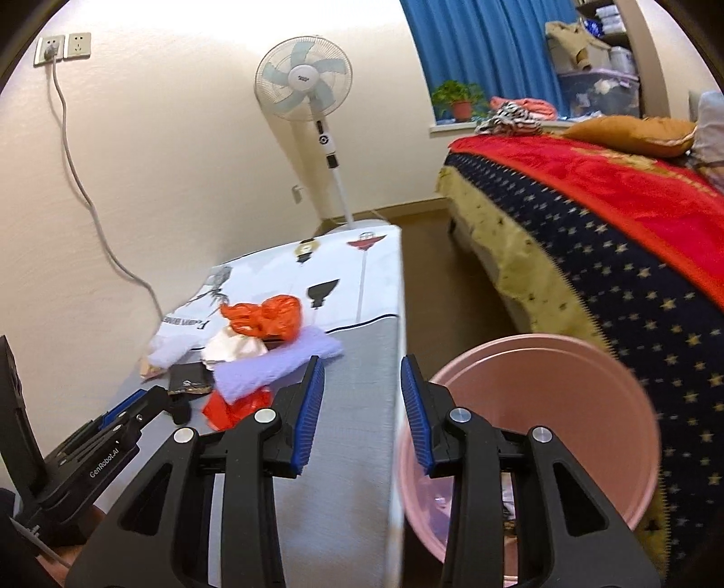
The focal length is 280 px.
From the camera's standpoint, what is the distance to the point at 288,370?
0.888ft

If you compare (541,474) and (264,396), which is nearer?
(541,474)

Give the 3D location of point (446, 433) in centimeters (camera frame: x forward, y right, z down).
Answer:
(7.3, 2.5, 4.0)

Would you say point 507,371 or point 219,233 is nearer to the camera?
point 507,371

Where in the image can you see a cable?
[88, 201]

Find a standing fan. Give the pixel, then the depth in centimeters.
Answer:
(303, 86), 92.5 centimeters

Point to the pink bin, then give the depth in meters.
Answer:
(534,407), 0.281 meters

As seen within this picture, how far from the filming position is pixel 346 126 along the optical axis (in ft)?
4.276

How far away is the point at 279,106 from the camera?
101.6 cm

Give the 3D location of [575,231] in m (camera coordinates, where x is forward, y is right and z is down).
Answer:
(0.257, 0.259, -0.080)

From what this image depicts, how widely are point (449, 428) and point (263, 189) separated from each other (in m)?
1.113

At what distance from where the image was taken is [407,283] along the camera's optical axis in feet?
3.536

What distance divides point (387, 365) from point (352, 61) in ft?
5.104

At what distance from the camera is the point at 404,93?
1.189 meters

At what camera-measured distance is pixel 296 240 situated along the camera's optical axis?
1253mm

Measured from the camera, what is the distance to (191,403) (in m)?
0.297

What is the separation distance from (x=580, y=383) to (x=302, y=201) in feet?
4.645

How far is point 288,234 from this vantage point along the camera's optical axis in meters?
1.183

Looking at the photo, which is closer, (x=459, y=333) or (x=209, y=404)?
(x=209, y=404)

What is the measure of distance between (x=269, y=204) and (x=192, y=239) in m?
0.493
